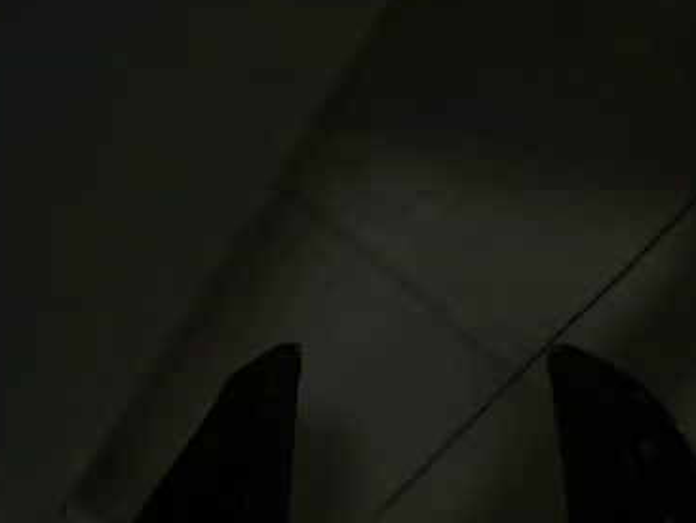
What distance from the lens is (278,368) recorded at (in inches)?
4.18

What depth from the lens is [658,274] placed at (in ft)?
1.71

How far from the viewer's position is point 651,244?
52.8cm

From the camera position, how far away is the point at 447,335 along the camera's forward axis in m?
0.57
